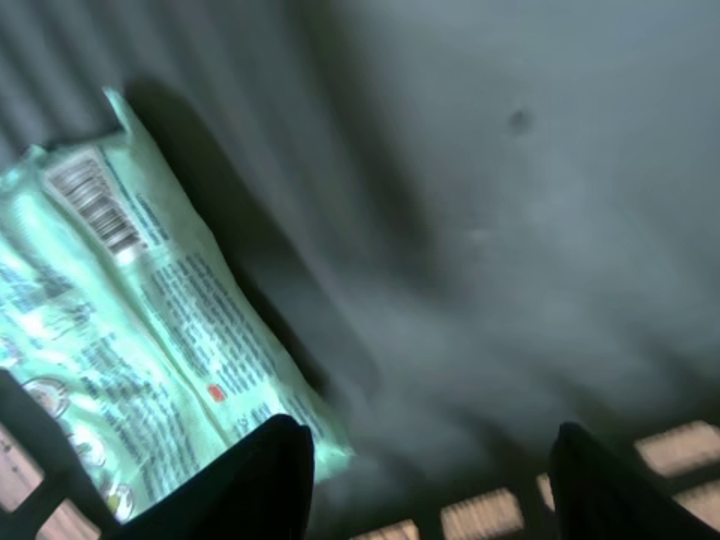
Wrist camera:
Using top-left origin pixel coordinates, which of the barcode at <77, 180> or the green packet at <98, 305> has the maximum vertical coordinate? the green packet
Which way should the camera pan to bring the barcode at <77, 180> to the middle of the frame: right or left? left
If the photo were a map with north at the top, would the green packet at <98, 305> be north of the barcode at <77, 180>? no
